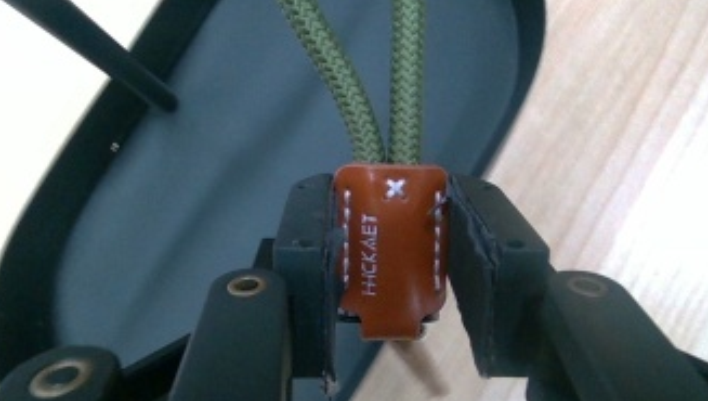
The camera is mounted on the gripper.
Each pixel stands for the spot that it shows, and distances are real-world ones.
The segment joining point [700, 248] and point [581, 267] has a length of 2 inches.
As far as I can tell, point [581, 267] is 8 inches from the camera.
The distance from the camera to point [334, 118] is 9 inches.
The estimated depth of point [20, 89] from the camera is 9 inches.
Straight-line distance, point [460, 384] to point [414, 265]: 5 inches.
Ranking point [700, 248] and point [414, 265] by depth, the farther comes out as point [700, 248].
Point [460, 384] lies at roughly 8 inches from the camera.
